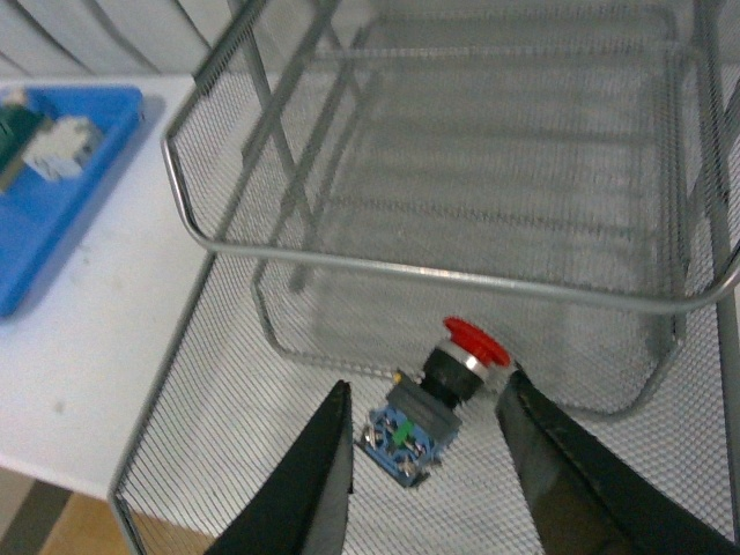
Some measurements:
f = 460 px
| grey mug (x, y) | not in this picture |
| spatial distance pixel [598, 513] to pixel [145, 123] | 59.5 centimetres |
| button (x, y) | [415, 430] |
